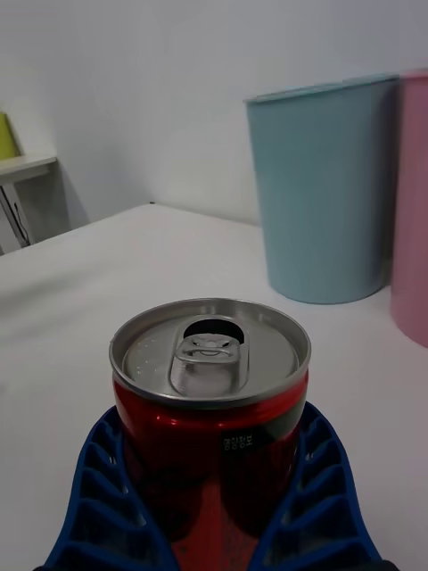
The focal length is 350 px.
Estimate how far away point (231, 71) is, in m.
0.570
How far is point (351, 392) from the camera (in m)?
0.290
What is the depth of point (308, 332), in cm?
36.9
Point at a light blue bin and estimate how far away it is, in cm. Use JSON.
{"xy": [325, 177], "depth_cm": 33.4}
